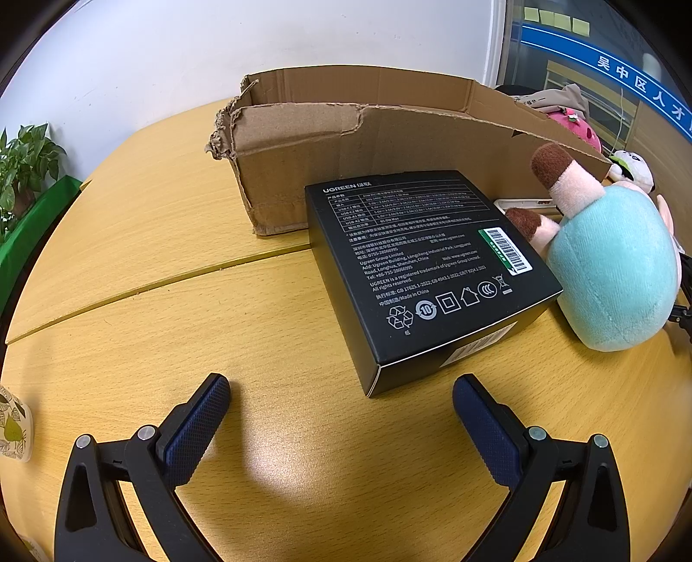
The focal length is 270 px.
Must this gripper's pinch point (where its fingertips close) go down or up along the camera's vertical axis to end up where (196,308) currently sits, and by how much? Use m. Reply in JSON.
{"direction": "up", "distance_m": 0.029}

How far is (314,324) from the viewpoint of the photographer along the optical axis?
0.12 metres

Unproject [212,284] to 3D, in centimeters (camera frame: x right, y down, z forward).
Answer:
(-7.4, -0.8, 13.8)

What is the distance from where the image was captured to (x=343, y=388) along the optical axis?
0.11m

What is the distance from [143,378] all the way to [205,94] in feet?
2.92

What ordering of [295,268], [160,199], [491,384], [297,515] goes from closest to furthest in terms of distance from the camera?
1. [297,515]
2. [491,384]
3. [295,268]
4. [160,199]

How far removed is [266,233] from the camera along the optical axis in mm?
158

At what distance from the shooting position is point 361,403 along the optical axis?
10.5 centimetres

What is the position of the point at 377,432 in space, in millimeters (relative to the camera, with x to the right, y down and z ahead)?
(15, 55, 98)

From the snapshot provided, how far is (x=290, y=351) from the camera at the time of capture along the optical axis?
4.59 inches

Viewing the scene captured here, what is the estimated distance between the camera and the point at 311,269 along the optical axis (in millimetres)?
146

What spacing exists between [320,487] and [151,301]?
136 millimetres

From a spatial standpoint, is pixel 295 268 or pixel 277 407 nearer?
pixel 277 407

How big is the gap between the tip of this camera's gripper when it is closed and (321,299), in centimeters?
3.6

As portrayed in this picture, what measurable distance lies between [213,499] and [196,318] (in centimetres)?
8.9

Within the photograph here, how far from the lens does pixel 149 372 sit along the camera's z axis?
10.5cm

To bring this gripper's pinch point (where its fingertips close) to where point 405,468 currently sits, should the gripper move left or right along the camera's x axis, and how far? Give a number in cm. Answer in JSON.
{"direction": "right", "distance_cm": 2.5}

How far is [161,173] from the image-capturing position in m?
0.24

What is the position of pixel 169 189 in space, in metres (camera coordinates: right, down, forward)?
(-0.173, -0.109, 0.210)

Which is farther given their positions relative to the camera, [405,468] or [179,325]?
[179,325]

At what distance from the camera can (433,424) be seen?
99 millimetres

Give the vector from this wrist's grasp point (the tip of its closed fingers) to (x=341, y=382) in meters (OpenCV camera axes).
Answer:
(0.000, 0.001, -0.021)

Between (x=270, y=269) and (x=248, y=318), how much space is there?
0.111ft

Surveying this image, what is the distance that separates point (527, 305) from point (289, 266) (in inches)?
4.78

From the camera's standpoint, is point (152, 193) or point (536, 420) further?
point (152, 193)

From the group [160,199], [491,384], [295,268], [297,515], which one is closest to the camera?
[297,515]

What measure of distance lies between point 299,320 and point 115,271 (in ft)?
0.50
